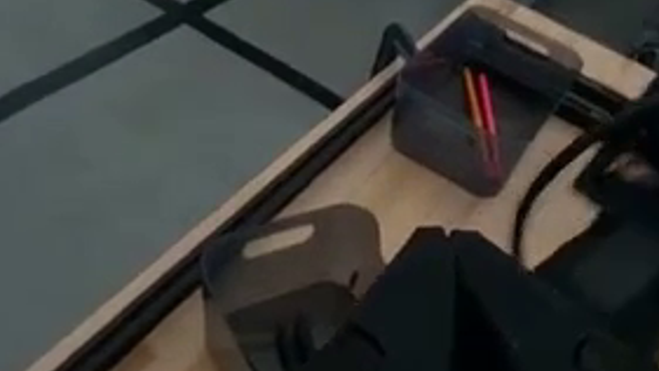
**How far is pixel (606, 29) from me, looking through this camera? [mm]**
2575 millimeters

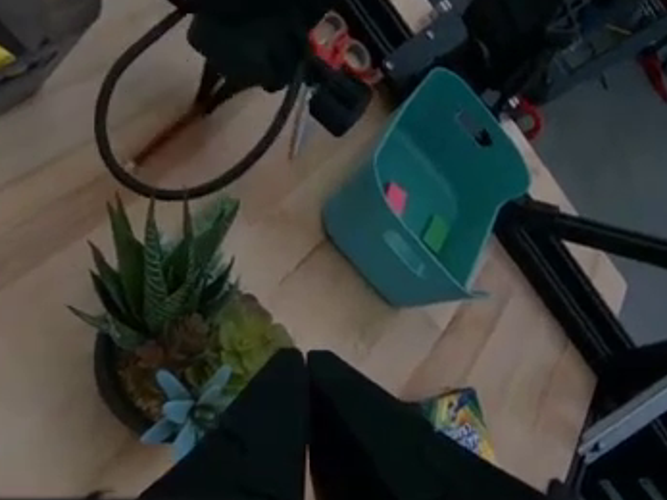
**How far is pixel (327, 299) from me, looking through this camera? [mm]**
496 millimeters

